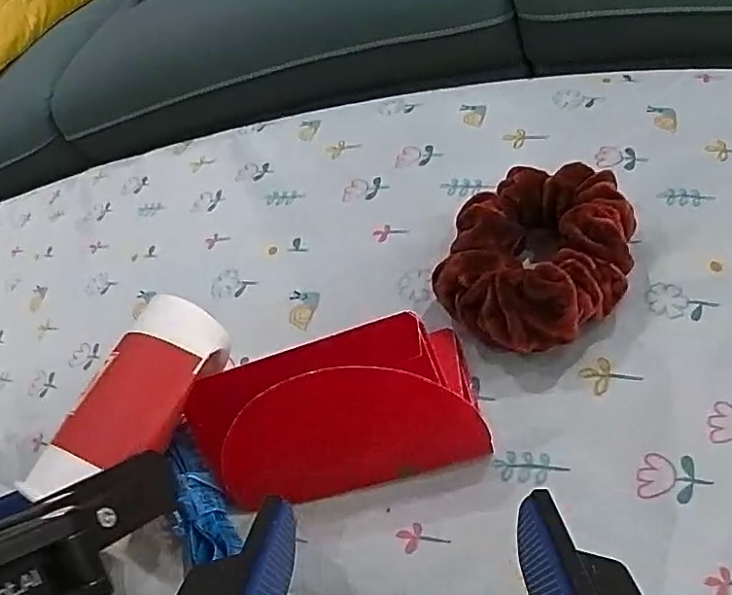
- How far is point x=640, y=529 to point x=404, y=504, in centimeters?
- 7.5 cm
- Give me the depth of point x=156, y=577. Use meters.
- 0.197 m
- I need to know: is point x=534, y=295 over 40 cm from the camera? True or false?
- False
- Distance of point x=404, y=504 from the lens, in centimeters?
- 18.7 cm
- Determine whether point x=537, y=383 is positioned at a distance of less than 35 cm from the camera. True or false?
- True
